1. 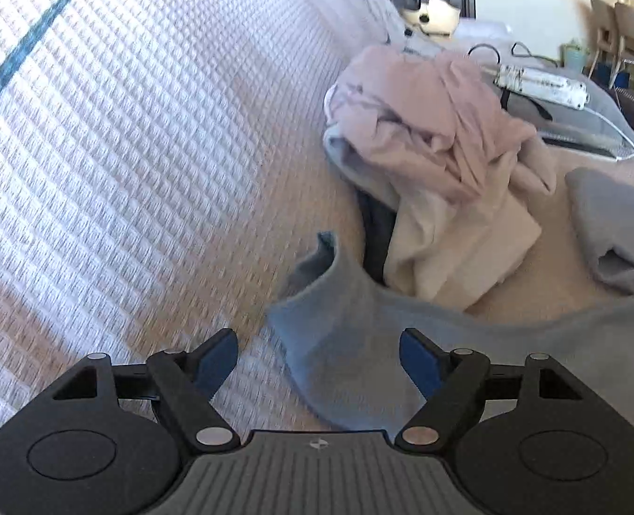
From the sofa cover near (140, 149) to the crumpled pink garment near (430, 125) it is 20.4 cm.
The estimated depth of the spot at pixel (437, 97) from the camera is 25.6 cm.
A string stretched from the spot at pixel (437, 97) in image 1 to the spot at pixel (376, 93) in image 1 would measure 5.5 cm.
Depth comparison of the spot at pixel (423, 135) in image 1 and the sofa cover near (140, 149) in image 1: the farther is the spot at pixel (423, 135) in image 1.
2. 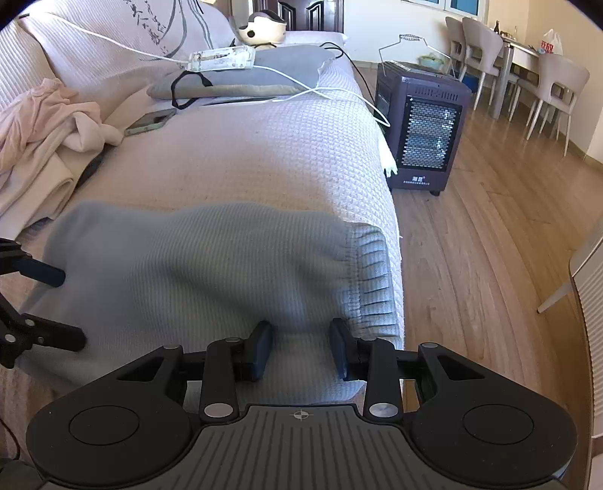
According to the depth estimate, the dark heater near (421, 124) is 71.7 cm from the camera.
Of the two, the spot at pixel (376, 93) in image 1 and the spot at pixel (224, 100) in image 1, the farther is the spot at pixel (376, 93) in image 1.
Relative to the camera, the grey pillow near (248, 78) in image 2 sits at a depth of 45.4 cm.
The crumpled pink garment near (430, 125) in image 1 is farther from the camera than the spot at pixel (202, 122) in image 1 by 7.3 cm.
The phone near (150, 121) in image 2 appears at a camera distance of 43.1 cm.
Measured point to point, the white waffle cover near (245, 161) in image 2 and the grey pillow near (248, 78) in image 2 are 29.2 cm apart.
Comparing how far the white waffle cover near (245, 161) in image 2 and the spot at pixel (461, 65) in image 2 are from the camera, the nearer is the white waffle cover near (245, 161) in image 2.
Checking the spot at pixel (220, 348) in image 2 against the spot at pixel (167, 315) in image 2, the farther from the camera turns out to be the spot at pixel (167, 315) in image 2.
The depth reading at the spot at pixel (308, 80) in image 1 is 27.4 cm.
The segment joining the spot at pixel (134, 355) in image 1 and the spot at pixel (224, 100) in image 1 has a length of 14.6 cm.
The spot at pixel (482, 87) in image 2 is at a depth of 165.7 cm.
